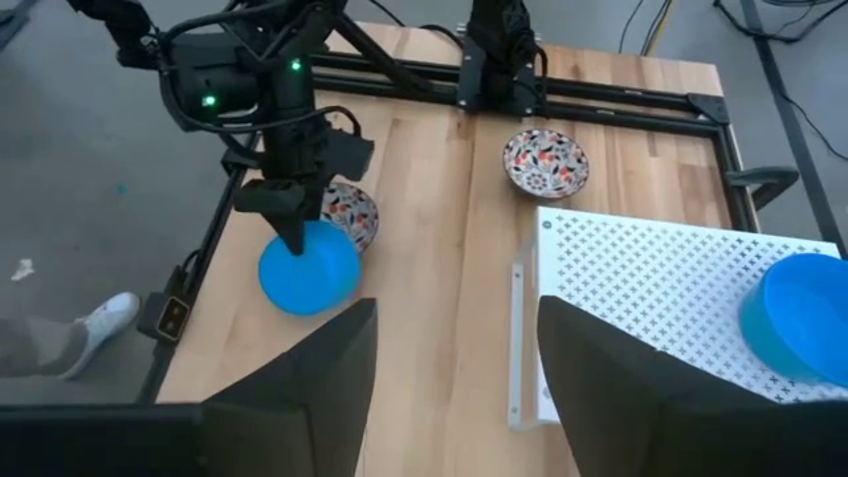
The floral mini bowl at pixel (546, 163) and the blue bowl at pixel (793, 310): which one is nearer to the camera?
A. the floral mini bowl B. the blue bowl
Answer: B
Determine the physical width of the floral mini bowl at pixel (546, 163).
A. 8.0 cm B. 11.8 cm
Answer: B
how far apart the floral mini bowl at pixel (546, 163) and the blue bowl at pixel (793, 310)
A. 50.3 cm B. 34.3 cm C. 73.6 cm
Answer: B
